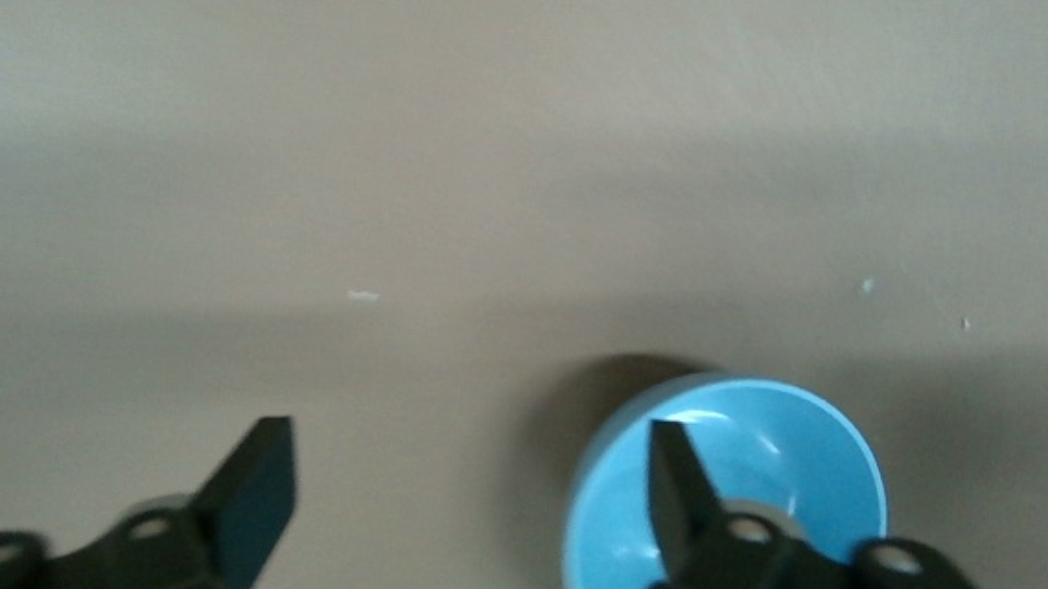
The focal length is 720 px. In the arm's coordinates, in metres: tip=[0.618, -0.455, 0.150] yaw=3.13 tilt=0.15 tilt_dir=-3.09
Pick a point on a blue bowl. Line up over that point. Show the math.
Blue bowl: at (772, 442)
Spot straight below the gripper: (441, 322)
Gap right in the picture: about 0.141 m
Gap up in the picture: about -0.056 m
Picture right, in the arm's axes = (cos(yaw), sin(yaw)) = (cos(3.13), sin(3.13)) = (-1.000, 0.012)
Picture up, in the arm's axes = (-sin(yaw), cos(yaw)) = (-0.012, -1.000)
Move = gap right * picture right + gap up * picture up = 0.141 * (-1.000, 0.012) + (-0.056) * (-0.012, -1.000) = (-0.140, 0.058) m
New position = tip + move = (0.618, -0.455) + (-0.140, 0.058) = (0.478, -0.397) m
Distance to move = sqrt((-0.140)^2 + 0.058^2) = 0.152 m
Lined up already (within 0.02 m)? 0.152 >= 0.02, so no
